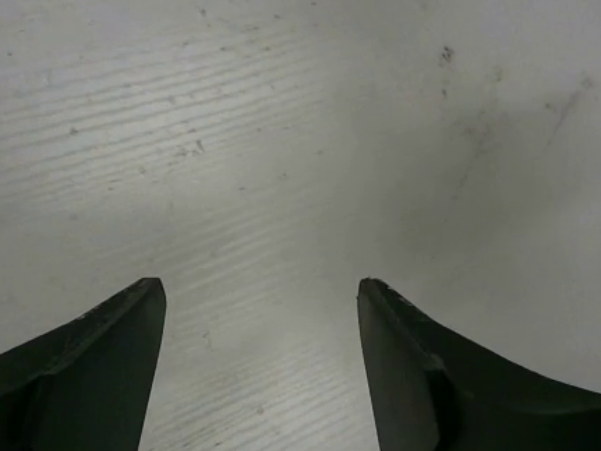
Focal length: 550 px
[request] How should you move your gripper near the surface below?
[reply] Lower it slowly and stop before the fingertips press or scrape against the surface.
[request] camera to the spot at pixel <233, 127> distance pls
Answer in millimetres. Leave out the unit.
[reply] 207
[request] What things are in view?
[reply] Two dark gripper fingers and a pale, marked surface.
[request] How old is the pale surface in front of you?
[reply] I can't tell from the photo.
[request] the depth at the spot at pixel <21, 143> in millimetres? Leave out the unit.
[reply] 172
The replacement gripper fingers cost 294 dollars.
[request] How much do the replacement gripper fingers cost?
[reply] The replacement gripper fingers cost 294 dollars.
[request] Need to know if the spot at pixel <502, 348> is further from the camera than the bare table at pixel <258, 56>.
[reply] yes
